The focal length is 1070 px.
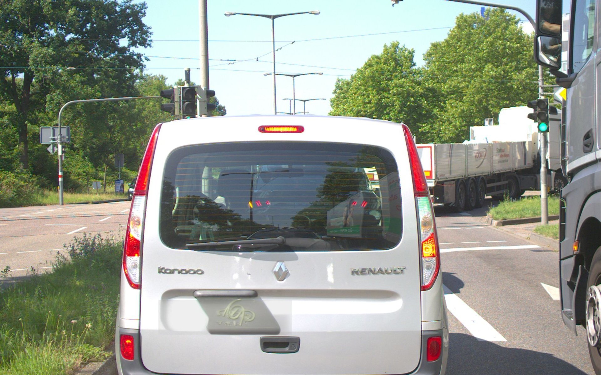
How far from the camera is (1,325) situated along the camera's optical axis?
8.62 meters

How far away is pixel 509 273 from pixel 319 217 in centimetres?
1083

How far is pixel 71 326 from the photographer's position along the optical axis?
843 centimetres

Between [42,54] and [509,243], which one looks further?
[42,54]

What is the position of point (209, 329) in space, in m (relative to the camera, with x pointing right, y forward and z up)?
(-0.45, 5.40, -0.73)

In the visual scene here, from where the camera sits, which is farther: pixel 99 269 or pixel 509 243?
pixel 509 243

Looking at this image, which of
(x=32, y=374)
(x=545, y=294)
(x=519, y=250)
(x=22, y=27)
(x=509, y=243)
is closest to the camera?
(x=32, y=374)

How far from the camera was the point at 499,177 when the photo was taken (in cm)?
3980

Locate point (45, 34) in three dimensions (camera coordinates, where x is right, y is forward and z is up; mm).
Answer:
(-16657, 70673, 9785)

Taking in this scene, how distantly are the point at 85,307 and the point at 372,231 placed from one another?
15.2 feet

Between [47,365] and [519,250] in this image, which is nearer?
[47,365]

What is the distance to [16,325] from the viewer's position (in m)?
8.85

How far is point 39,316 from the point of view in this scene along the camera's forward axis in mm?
8531

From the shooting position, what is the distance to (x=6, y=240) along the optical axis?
84.8ft

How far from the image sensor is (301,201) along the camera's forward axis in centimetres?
522

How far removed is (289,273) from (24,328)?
3.97 meters

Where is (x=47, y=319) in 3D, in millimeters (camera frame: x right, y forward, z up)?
(-1972, 8426, -1064)

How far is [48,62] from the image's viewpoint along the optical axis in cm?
6727

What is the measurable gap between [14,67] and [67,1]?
5544 mm

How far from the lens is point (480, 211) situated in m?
34.8

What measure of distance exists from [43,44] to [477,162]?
40.1 meters

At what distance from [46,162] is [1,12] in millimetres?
12040

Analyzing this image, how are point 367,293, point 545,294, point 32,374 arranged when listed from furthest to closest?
point 545,294 > point 32,374 > point 367,293
